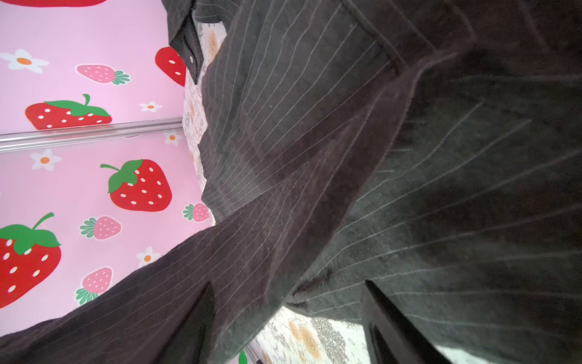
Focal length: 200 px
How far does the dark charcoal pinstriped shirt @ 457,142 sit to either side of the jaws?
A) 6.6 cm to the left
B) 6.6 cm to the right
B

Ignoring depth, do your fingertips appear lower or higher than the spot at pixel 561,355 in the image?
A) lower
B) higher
B

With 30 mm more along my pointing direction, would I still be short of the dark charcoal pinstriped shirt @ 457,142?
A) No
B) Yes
A

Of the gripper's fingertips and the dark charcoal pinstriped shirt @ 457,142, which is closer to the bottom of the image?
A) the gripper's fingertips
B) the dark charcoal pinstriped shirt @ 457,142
A

